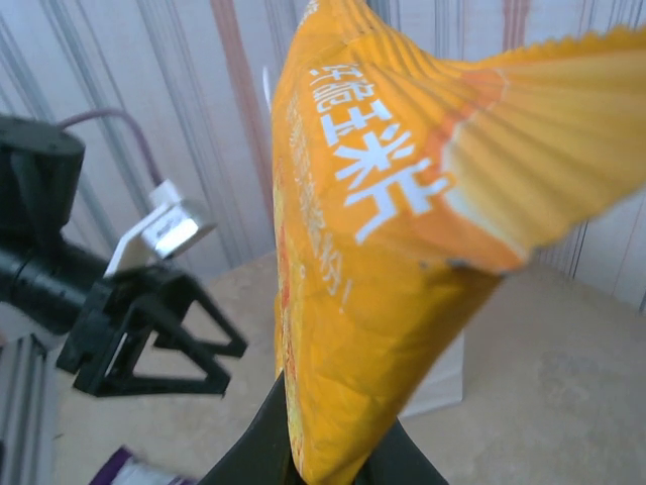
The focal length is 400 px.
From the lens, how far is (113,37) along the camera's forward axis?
1.862 feet

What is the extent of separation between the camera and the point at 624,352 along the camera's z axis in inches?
18.12

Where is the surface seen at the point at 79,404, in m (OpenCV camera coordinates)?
(-0.326, 0.222, 0.532)

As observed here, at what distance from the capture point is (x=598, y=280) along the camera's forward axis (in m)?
0.540

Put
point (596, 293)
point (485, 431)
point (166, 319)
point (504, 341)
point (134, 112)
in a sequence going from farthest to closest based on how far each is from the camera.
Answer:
point (134, 112)
point (596, 293)
point (504, 341)
point (485, 431)
point (166, 319)

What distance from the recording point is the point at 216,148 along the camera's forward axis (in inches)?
27.70

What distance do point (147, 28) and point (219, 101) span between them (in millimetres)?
146

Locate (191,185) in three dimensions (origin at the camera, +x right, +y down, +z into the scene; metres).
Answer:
(-0.231, -0.098, 0.710)

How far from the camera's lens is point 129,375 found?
0.815 ft

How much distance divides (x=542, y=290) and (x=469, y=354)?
0.163 metres

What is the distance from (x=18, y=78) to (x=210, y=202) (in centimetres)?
32.6

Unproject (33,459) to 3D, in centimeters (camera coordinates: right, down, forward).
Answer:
(-34.4, 26.3, 47.4)

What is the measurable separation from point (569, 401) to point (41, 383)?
0.695 meters

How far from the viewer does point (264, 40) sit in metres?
0.669

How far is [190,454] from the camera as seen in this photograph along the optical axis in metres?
0.444

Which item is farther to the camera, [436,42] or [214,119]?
[214,119]

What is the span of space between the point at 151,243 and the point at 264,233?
55.8cm

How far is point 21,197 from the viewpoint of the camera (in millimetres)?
247

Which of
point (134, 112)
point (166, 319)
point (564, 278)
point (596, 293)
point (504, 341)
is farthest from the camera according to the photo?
point (134, 112)

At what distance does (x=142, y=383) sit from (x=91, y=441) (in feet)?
1.066

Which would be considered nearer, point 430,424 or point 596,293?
point 430,424

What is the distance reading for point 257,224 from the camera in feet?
2.645

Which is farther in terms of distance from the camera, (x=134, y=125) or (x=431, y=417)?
(x=134, y=125)
